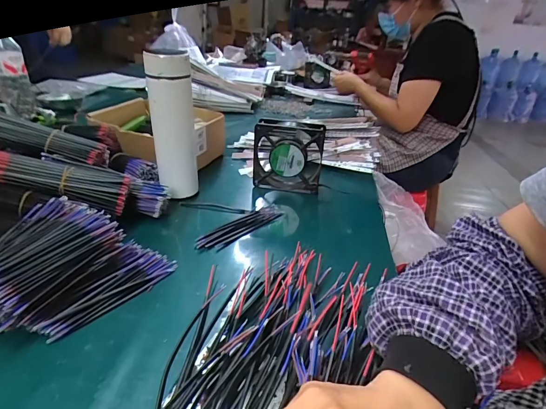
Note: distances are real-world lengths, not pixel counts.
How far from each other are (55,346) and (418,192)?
116.6 centimetres

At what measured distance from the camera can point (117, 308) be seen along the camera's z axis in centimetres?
36.4

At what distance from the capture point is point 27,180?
1.426ft

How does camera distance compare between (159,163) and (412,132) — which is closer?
(159,163)

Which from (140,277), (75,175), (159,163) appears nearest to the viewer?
(140,277)

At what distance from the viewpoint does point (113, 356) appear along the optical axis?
313mm

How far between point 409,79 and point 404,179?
1.026ft

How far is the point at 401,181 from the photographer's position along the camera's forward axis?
1.144 meters

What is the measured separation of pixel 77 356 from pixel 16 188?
0.259 m

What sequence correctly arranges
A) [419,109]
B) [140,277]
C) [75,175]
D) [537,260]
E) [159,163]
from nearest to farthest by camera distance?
[537,260], [140,277], [75,175], [159,163], [419,109]

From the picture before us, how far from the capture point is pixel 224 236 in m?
0.484

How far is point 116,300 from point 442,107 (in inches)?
42.22

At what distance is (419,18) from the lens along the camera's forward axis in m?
1.033

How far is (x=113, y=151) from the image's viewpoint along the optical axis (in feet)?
2.014

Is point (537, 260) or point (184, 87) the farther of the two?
point (184, 87)

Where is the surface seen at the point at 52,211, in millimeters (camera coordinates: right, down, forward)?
(-269, 9, 420)

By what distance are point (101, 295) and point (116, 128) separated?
1.148 ft

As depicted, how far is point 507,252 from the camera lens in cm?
30.7

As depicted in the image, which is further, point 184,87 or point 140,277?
point 184,87

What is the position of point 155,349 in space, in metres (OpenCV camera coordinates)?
(-0.111, 0.137, 0.326)

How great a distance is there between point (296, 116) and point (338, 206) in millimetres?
583

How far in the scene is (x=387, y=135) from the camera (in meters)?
1.164

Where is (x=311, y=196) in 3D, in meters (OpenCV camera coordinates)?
(0.070, -0.014, 0.623)
